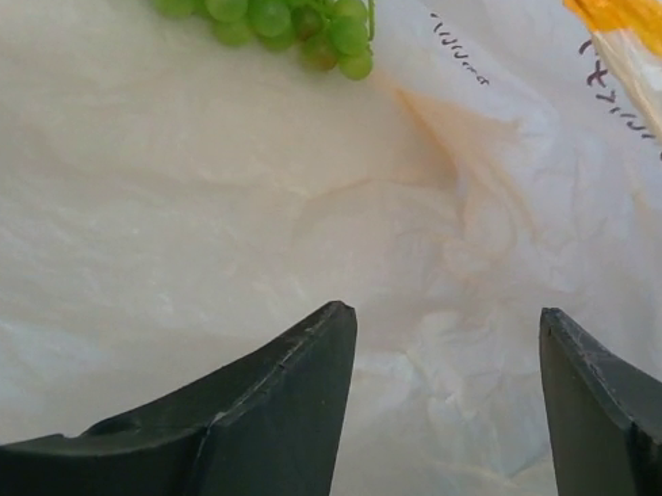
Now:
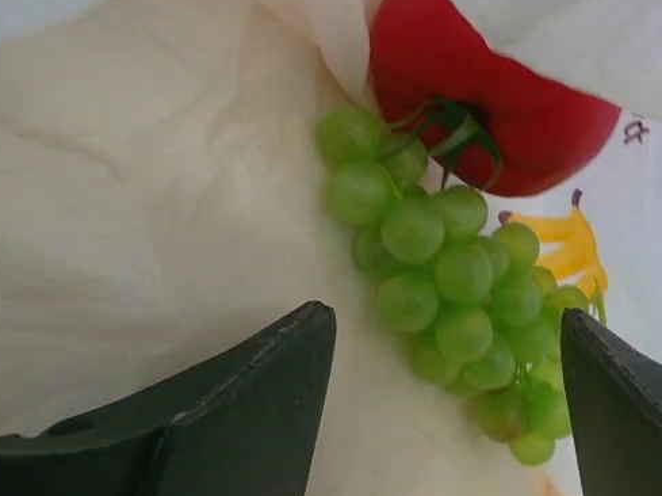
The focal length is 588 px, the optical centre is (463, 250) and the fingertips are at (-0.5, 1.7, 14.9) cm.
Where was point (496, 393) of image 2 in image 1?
[307, 39]
